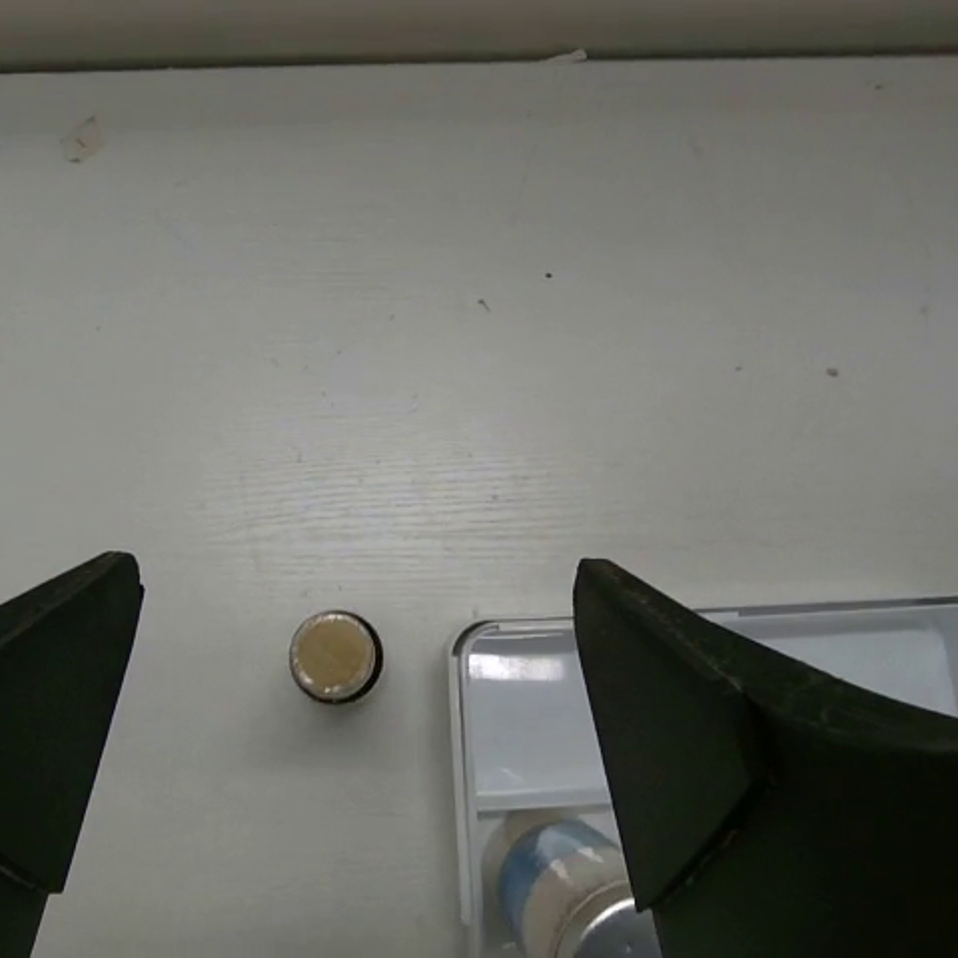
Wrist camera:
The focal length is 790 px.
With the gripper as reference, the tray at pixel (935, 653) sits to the right.
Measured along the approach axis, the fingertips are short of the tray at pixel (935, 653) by 0.11 meters.
